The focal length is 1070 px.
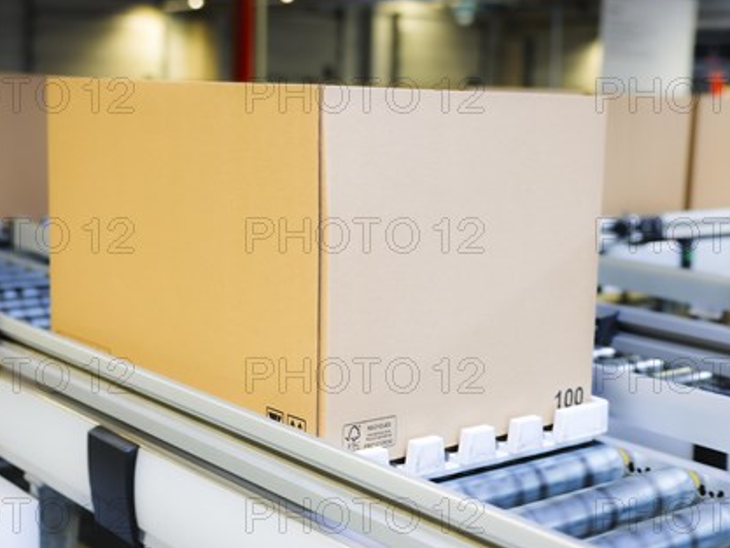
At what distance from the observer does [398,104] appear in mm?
1231

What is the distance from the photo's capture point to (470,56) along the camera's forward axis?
628 inches

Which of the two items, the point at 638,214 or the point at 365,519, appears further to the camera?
the point at 638,214

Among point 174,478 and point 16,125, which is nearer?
point 174,478

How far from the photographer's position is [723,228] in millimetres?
3643

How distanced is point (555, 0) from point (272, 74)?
3863mm

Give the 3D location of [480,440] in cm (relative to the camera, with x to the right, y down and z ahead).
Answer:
(15, 21, 135)

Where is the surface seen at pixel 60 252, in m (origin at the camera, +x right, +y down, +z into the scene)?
(-0.49, -0.03, 1.76)

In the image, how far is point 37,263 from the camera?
2898 mm

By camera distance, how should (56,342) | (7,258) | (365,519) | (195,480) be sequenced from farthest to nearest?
(7,258) → (56,342) → (195,480) → (365,519)

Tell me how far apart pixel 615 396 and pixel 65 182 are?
0.93 m

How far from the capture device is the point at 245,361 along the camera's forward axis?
4.42 ft

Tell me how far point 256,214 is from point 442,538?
1.48 ft

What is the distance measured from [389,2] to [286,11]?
5.73 feet

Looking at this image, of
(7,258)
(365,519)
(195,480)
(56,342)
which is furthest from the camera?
(7,258)

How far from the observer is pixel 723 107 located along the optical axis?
360 centimetres

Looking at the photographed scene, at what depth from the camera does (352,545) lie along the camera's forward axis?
3.73 ft

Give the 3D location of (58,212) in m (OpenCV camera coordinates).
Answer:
(-0.49, -0.10, 1.75)

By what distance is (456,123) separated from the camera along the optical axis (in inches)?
50.4

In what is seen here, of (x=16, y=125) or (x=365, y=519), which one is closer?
(x=365, y=519)

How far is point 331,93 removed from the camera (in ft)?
3.82

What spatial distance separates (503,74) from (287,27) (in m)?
3.35

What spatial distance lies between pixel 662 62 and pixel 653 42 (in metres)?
0.16
